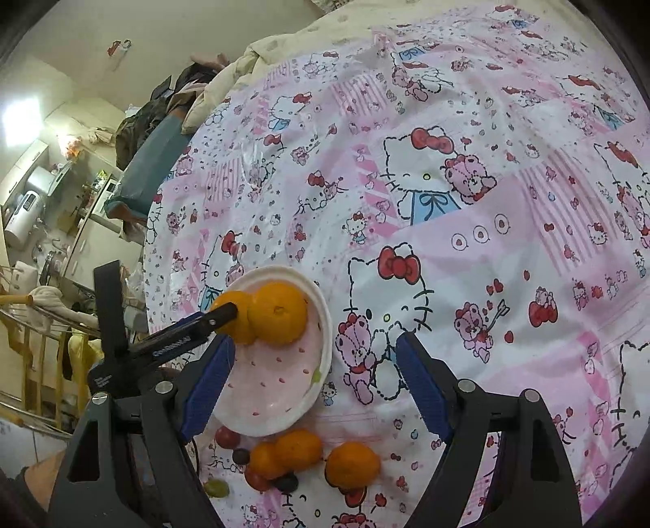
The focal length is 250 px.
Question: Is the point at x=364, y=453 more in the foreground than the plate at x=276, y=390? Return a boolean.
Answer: True

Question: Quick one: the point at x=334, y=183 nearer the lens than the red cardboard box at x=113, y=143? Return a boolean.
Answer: I can't answer that: there isn't a red cardboard box in the photo.

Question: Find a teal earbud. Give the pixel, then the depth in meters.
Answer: I can't spot any teal earbud.

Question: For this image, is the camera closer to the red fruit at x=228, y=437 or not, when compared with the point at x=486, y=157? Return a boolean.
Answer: False

